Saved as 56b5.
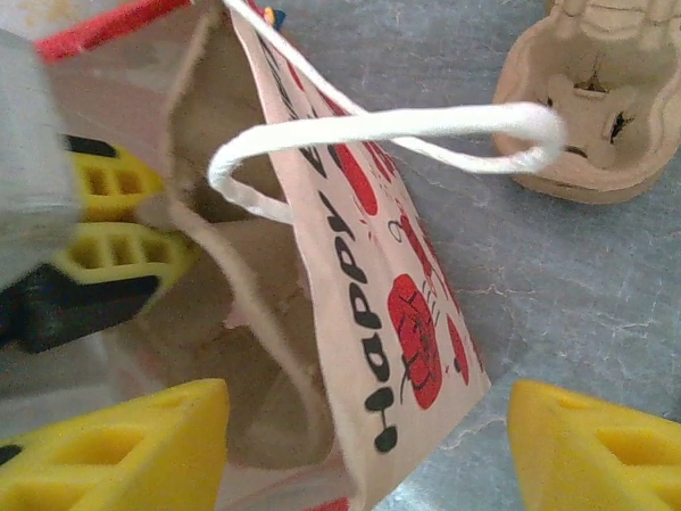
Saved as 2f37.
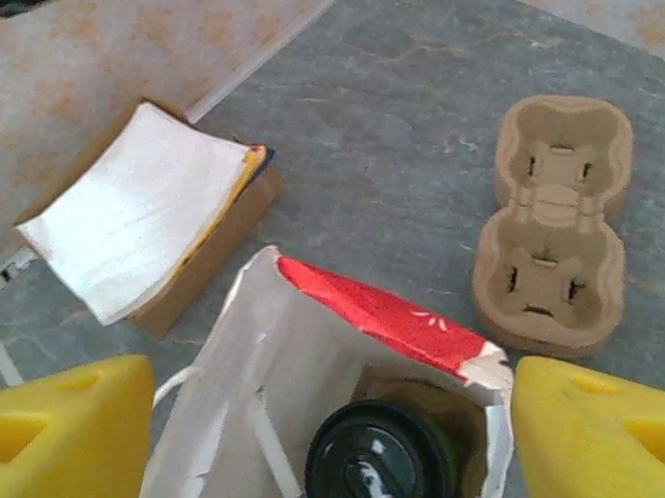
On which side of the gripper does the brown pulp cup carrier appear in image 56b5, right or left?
right

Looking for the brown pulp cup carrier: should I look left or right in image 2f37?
right

